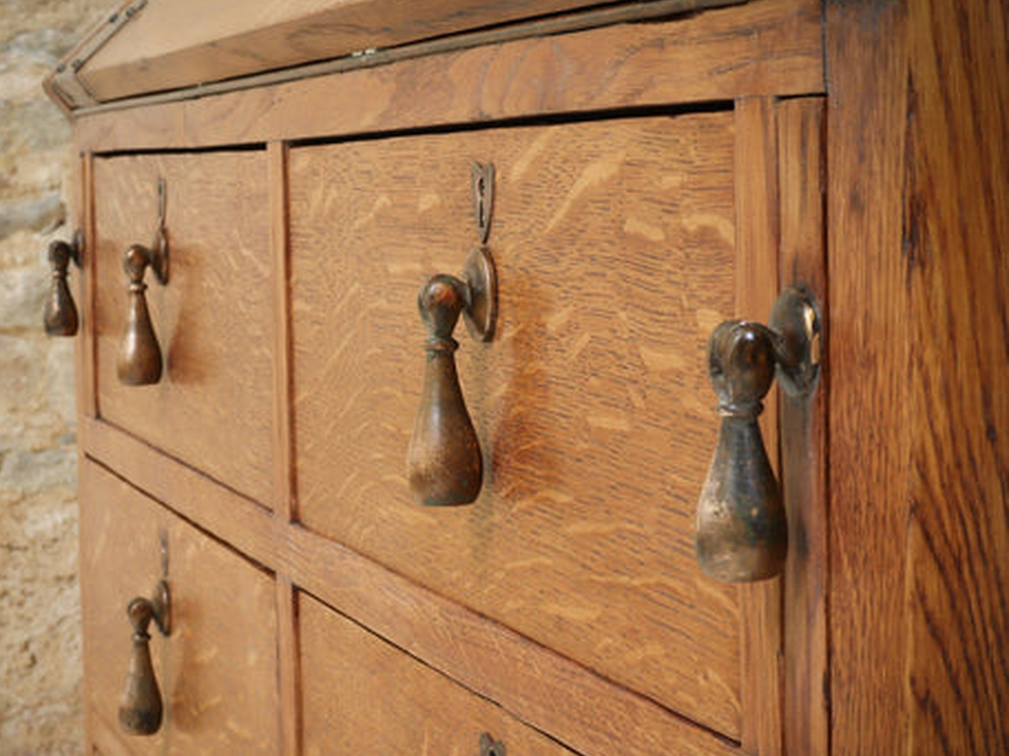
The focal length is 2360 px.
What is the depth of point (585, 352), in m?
0.661
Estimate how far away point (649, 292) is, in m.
0.631
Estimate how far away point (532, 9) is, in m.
0.664
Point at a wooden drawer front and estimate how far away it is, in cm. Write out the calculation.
Position in the image: (538, 383)
Edges: (450, 135), (667, 706)
Apparent size = √((667 − 450)² + (706 − 135)²) = 611 px
Real size ≈ 17.5 cm
Distance from the camera = focal length × real size / apparent size = 2360 × 17.5 / 611 = 67.6 cm
